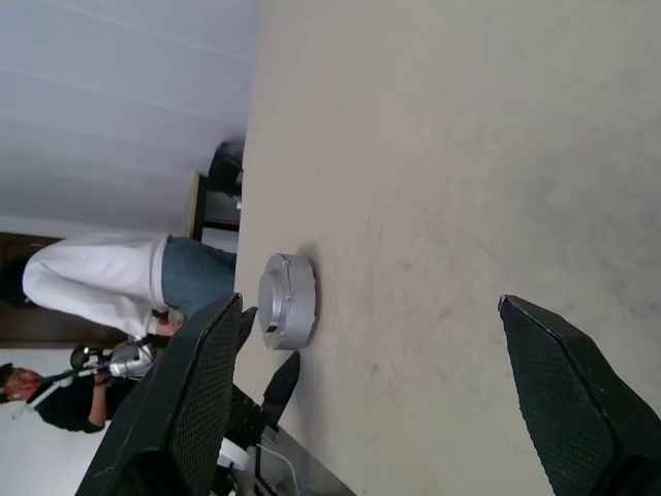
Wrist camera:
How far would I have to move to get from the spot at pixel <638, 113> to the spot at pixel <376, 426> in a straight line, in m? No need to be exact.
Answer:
They're about 0.21 meters apart.
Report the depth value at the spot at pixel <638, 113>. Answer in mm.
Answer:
128 millimeters or so.
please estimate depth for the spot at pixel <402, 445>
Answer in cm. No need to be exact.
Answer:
Estimated at 23 centimeters.
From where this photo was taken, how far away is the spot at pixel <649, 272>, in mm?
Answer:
Approximately 123 millimeters.
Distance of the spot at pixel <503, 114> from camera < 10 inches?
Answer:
yes
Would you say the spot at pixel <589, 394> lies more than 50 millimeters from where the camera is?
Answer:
yes
